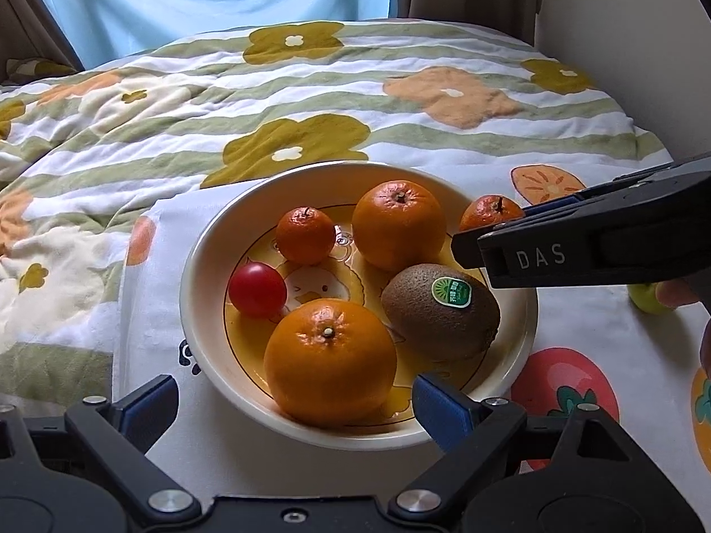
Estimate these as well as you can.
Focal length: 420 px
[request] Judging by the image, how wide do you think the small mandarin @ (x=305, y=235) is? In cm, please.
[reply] Approx. 4 centimetres
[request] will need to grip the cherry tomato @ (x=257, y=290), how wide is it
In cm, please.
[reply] Approx. 3 centimetres
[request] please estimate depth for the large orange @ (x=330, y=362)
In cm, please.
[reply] Approx. 17 centimetres
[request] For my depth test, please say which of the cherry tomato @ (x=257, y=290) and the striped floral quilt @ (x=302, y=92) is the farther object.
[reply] The striped floral quilt
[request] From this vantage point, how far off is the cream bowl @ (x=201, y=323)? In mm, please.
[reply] Approx. 216 millimetres
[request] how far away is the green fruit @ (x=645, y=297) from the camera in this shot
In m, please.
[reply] Approx. 0.21 metres
